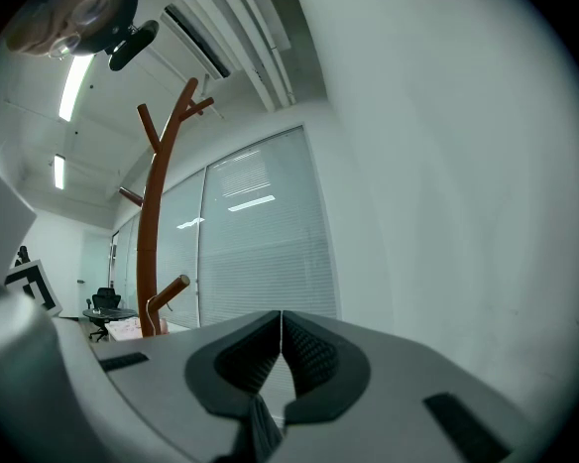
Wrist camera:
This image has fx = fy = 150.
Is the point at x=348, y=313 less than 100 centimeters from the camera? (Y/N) Y.
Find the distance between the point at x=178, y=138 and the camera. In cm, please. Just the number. 188.9
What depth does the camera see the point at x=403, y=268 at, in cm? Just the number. 53.3
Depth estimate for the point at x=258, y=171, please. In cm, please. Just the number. 115.5
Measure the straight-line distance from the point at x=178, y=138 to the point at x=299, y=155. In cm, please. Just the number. 227.4
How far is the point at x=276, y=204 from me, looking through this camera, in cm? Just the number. 102.6
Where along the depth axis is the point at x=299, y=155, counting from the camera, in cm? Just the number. 107.9
